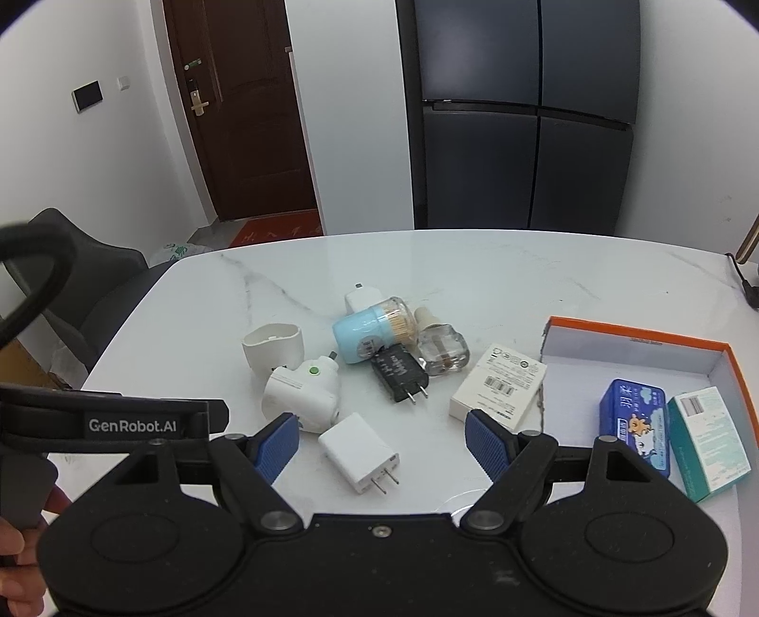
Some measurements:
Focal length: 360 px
Measure the width of the black plug from the image. (Unit: m)

~0.036 meters

What's the distance to the light-blue toothpick jar from the camera position in m?

~0.317 meters

Between the blue tin and the black plug, what's closest to the camera?

The blue tin

Which of the two, the white charger or the black fridge, is further from the camera?

The black fridge

Need to know the nearer one: the white carton or the brown door.

The white carton

Need depth of the orange-rimmed box from the camera. (Unit: m)

~0.277 meters

